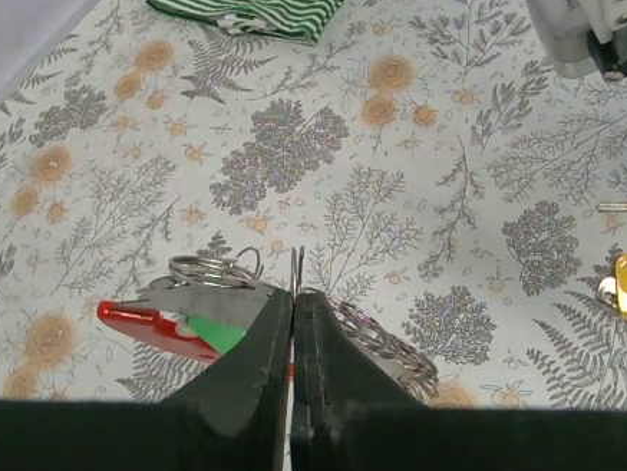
1. The point at [489, 266] from the point at [155, 140], distance?
A) 453 mm
B) 311 mm
B) 311 mm
2. What distance separates the point at [155, 140] from the camera?
A) 509 mm
B) 1082 mm
C) 239 mm
A) 509 mm
3. How far are the point at [497, 75] and the point at [314, 141] from each other?
A) 357 mm
B) 75 mm
C) 777 mm
D) 164 mm
D) 164 mm
4. Judging from the image, how far is the point at [492, 88] from the point at [296, 105]?
A) 168 mm
B) 251 mm
A) 168 mm
5. How far does the point at [296, 105] lie from the point of view of this shot?
A) 496 mm
B) 1082 mm
A) 496 mm
6. Compare the depth of the point at [314, 141] and the point at [489, 266]. Which is farther?
A) the point at [314, 141]
B) the point at [489, 266]
A) the point at [314, 141]
7. Distance of the point at [497, 75] from the lens?
A) 159 mm
B) 274 mm
C) 92 mm
D) 472 mm
D) 472 mm
8. For this image, is the point at [492, 88] less than 300 mm away from the camera?
A) Yes
B) No
B) No
